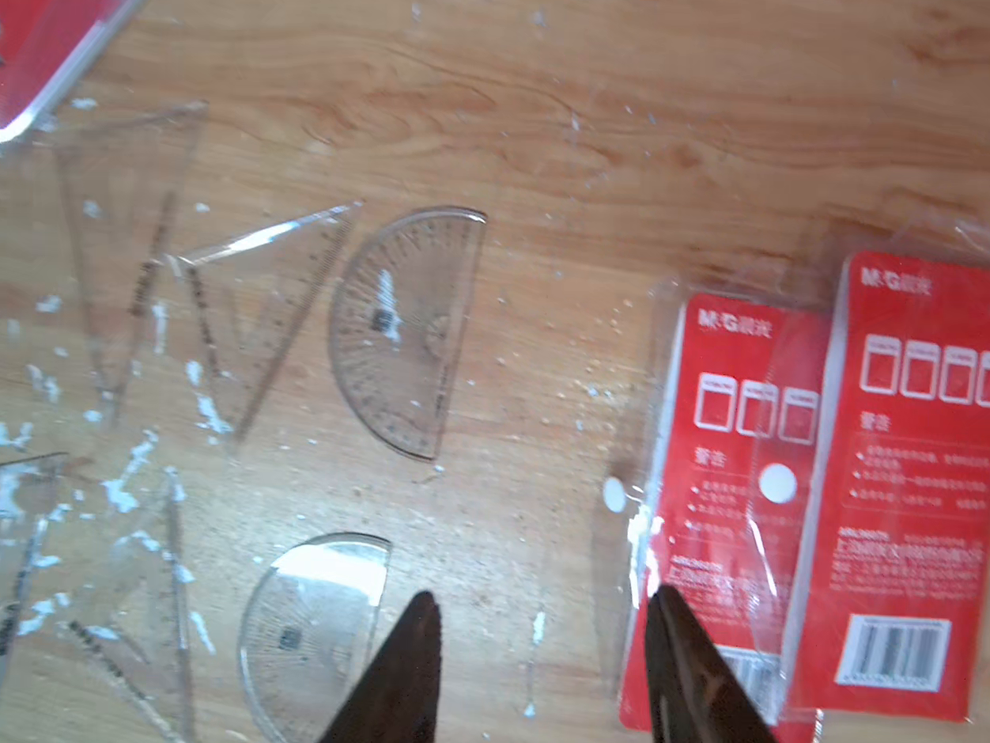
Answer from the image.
Operator: Does the ruler at (408, 282) measure wider than 1.3 inches across?
(A) Yes
(B) No
Robot: A
Operator: How far from the camera would you say the red card at (734, 450) is?
(A) 8.0 inches
(B) 16.1 inches
Robot: A
